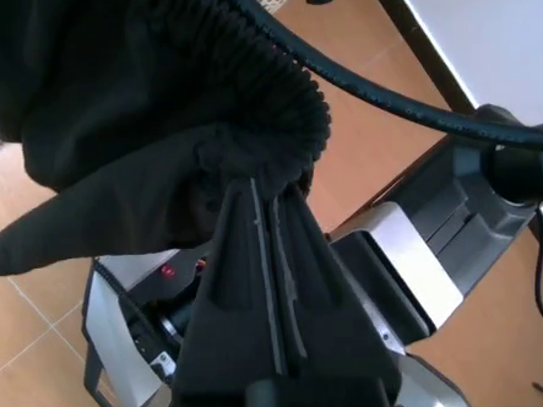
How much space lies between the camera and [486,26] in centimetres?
148.7

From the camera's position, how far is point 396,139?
1616 mm

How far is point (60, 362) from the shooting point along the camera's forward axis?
1.029 meters

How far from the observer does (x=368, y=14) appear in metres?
1.635

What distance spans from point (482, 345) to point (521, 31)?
116.8 cm

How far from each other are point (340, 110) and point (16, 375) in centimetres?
133.9

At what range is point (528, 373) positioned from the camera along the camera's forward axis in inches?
68.46

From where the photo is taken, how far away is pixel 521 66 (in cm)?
148.6

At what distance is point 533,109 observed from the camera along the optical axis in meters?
1.542

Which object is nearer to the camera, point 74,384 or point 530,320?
point 74,384

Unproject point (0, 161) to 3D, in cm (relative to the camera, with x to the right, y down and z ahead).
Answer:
(-73.2, -11.5, 100.6)

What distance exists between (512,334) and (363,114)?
1.099 meters

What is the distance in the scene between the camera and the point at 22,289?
1.000 m

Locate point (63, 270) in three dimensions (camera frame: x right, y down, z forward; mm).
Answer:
(-574, 184, 1045)

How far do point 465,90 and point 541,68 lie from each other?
271 millimetres

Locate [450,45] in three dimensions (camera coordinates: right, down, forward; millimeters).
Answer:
(695, -617, 1625)

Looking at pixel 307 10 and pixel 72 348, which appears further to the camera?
pixel 307 10

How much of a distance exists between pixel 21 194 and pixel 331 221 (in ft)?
3.271

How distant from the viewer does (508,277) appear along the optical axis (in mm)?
1747

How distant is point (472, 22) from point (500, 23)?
0.313ft

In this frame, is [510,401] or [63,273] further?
[510,401]
